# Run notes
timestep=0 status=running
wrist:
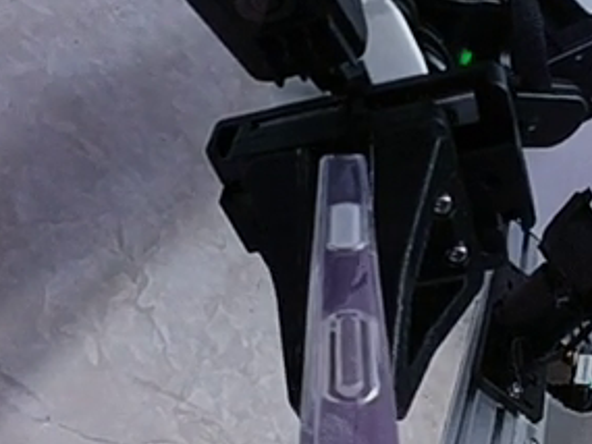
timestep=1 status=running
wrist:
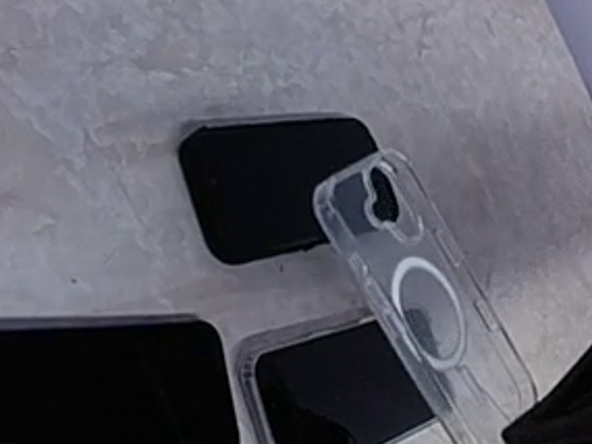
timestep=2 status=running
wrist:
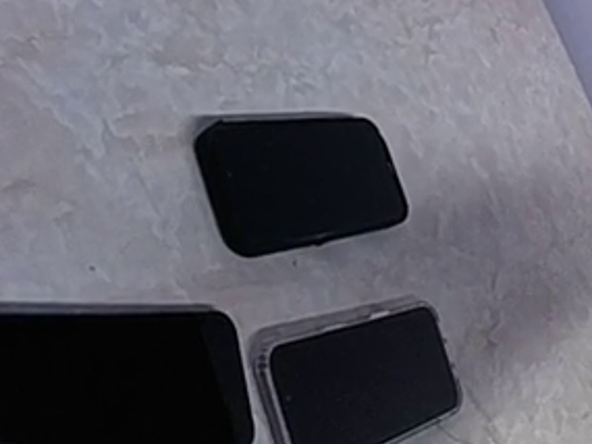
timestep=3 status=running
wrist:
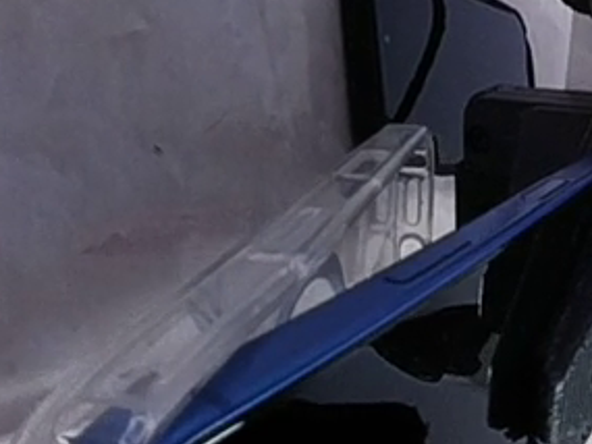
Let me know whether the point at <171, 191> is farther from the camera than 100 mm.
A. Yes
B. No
A
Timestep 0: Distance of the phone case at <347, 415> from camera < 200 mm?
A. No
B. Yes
B
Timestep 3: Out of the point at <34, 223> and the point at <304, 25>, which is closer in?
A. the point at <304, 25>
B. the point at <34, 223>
B
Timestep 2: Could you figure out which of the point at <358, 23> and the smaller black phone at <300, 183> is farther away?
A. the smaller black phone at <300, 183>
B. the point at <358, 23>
B
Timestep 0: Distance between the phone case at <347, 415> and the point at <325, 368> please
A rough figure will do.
9 mm
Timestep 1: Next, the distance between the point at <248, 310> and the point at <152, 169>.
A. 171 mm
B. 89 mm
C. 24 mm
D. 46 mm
B
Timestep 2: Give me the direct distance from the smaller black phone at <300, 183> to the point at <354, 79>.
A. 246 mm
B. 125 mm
B
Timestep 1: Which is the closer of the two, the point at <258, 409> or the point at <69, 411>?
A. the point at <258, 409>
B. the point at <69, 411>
B
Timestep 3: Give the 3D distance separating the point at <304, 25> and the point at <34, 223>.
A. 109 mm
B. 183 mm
A
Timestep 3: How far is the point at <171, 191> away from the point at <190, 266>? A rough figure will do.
19 mm
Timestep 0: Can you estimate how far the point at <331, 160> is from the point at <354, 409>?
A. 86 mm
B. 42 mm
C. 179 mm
A
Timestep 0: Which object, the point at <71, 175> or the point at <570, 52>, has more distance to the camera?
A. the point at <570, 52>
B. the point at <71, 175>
B
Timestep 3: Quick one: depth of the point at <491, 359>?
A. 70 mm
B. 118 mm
B
